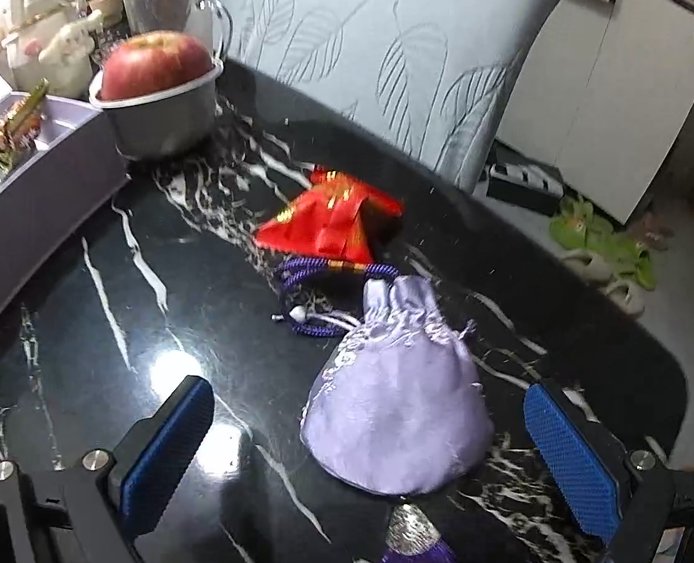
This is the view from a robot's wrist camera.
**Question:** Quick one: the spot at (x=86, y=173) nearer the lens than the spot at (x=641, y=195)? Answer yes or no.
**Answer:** yes

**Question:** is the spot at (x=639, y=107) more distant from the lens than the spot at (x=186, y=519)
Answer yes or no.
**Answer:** yes

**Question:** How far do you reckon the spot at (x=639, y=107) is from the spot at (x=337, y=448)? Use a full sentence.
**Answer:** distance from the spot at (x=639, y=107) to the spot at (x=337, y=448) is roughly 1.477m

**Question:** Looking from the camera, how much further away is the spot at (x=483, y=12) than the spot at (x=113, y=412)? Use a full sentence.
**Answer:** In this image, the spot at (x=483, y=12) is behind the spot at (x=113, y=412) by roughly 0.137m.

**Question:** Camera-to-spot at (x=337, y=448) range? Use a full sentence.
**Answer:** Seen from the camera, the spot at (x=337, y=448) lies at a depth of 0.115m.

